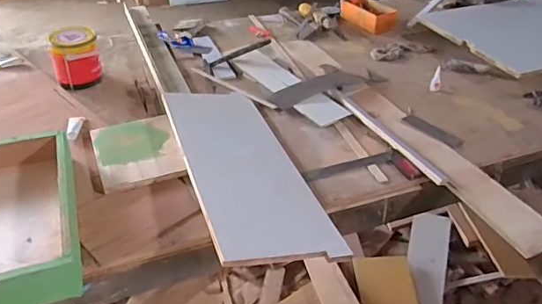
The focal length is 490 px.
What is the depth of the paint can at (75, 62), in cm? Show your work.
Edge pixels: (75, 26), (75, 90)
True span ~ 21.7 cm
Span in pixels = 90 - 26 = 64 px
Depth = focal length * true span / span in pixels = 490 * 21.7 / 64 = 166.1 cm
